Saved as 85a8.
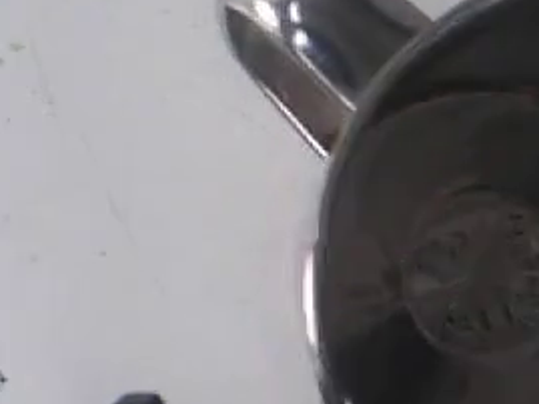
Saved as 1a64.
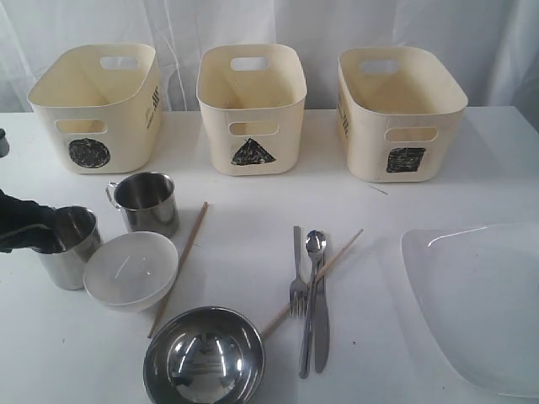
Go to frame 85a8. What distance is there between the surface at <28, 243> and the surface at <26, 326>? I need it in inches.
Straight line: 0.6 in.
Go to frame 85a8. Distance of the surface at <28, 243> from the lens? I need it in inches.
Looks like 7.6 in.
